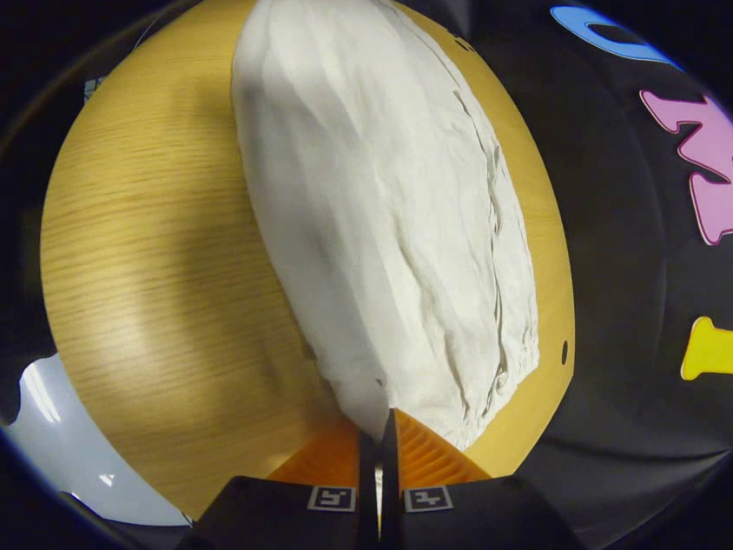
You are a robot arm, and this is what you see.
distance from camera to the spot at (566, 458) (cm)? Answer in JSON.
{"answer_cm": 40.8}

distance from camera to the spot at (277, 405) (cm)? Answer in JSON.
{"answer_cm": 11.0}

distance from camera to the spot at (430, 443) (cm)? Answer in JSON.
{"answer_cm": 9.5}

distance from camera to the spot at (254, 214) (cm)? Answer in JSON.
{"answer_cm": 11.4}

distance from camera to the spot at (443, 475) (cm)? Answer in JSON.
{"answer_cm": 6.9}

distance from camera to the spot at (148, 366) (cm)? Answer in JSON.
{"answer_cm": 7.8}

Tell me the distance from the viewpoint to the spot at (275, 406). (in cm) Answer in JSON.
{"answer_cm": 10.9}

